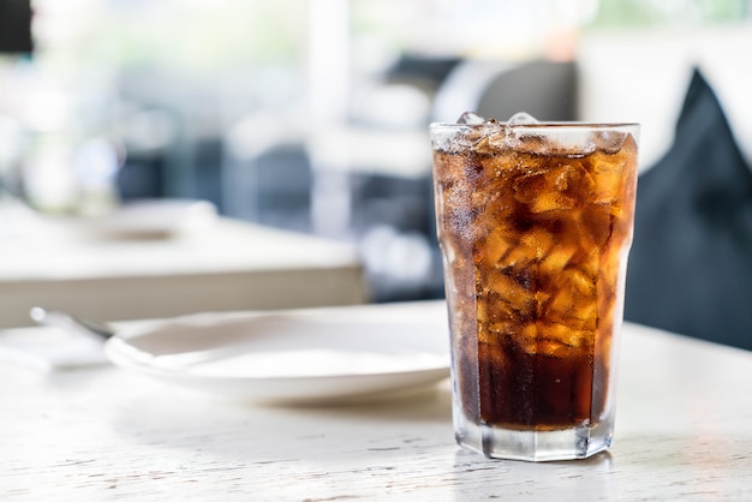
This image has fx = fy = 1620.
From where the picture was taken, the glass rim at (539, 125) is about 68.2cm away.
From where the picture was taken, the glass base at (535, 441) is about 69.0cm away.
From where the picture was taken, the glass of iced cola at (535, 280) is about 68.9cm away.
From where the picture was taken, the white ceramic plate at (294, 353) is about 89.5cm away.
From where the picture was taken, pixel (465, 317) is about 71.3cm away.
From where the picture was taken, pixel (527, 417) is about 69.4cm away.
